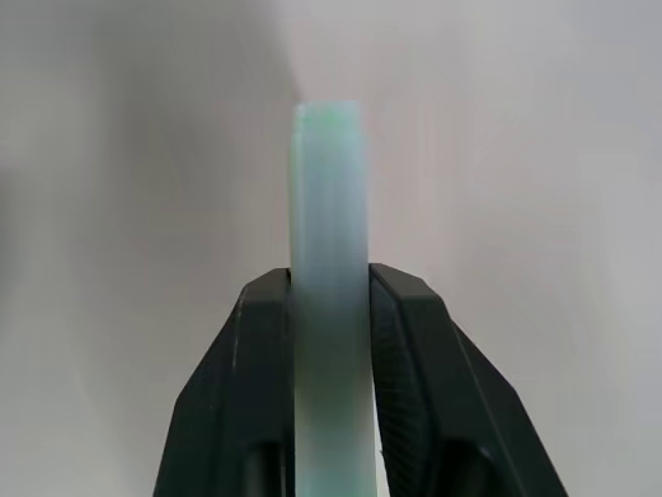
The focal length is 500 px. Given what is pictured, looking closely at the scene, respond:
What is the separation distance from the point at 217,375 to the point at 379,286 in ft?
0.104

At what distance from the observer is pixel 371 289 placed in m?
0.088

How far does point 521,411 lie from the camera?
63mm

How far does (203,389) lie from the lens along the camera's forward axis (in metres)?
0.064

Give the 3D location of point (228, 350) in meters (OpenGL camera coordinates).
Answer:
(-0.014, -0.014, -0.067)

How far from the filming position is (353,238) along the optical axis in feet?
0.290

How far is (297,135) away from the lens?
0.089 metres

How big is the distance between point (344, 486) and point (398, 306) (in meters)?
0.038

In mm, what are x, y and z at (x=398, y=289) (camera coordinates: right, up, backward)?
(11, -6, -80)

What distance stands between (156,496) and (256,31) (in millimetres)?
132

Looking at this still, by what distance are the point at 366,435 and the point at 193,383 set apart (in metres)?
0.037

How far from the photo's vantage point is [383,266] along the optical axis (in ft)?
0.306

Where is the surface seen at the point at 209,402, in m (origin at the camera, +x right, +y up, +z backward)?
(-0.015, -0.019, -0.063)

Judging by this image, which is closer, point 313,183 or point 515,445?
point 515,445

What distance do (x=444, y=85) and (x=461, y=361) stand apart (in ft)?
0.339

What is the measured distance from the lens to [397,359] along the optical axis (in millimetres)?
71

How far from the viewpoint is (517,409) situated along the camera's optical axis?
6.3 cm

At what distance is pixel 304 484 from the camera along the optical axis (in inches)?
3.51

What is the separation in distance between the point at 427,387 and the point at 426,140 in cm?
9.4
